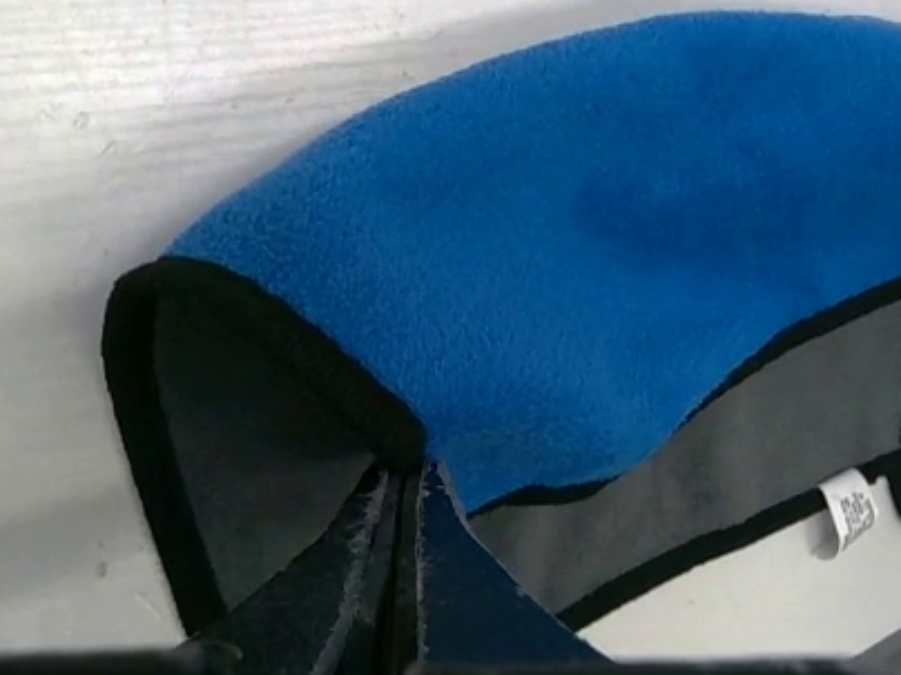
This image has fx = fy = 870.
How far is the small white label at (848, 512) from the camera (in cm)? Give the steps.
Real size: about 2.8 cm
Edge pixels: (848, 471), (848, 546)
Size in pixels = 546 - 471 = 75 px
Distance = focal length * real size / size in pixels = 870 * 2.8 / 75 = 32.5 cm
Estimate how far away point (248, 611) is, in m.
0.083
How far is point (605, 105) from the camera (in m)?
0.194
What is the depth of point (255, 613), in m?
0.082
